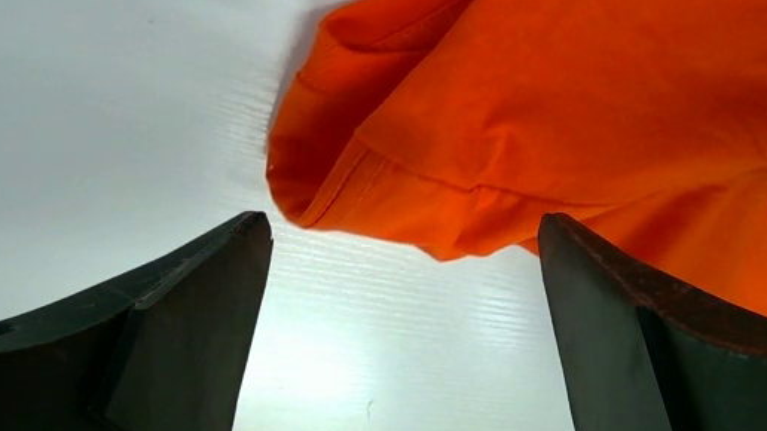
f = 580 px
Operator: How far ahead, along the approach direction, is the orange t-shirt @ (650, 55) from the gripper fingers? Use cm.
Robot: Approximately 8.7 cm.
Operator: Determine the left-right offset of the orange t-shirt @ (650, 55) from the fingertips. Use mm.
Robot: 92 mm right.
